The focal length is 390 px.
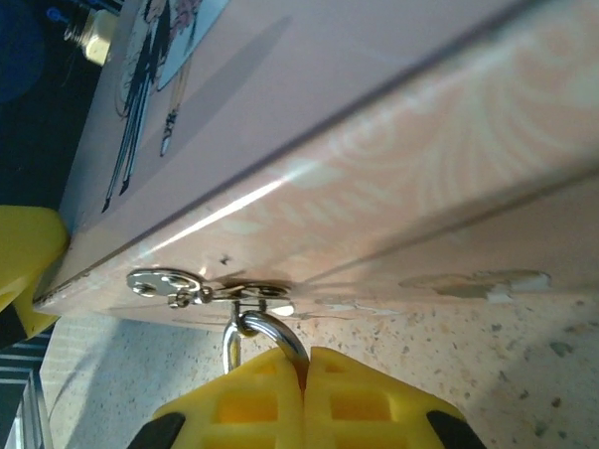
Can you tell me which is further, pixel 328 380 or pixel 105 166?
pixel 105 166

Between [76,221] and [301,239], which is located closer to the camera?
[301,239]

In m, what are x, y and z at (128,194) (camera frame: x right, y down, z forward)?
(-0.038, -0.007, 0.086)

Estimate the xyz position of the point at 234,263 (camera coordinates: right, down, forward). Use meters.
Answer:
(-0.012, 0.007, 0.074)

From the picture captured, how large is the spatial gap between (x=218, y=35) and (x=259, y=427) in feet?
0.226

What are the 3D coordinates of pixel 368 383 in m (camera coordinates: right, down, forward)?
(0.013, 0.030, 0.073)

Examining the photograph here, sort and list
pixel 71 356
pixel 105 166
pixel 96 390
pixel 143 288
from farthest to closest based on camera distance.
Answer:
pixel 71 356 → pixel 96 390 → pixel 105 166 → pixel 143 288

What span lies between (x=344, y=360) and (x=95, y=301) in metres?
0.076

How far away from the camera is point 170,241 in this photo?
0.217 feet

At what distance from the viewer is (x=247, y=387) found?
72mm

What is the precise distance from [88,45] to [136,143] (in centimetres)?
39.9

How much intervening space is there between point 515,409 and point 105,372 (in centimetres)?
32.9

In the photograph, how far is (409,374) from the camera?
0.114 m

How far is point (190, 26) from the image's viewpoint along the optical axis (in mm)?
88

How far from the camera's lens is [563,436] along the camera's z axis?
0.271 ft

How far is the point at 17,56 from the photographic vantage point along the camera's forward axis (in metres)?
0.573

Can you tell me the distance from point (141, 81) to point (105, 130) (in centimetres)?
3.3

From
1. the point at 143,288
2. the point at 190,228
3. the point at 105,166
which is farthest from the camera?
the point at 105,166

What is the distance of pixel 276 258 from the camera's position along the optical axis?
0.070 meters

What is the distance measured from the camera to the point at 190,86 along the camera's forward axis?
2.96 inches

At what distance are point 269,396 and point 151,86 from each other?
80mm

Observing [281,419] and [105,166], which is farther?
[105,166]

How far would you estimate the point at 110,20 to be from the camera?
40.9 cm
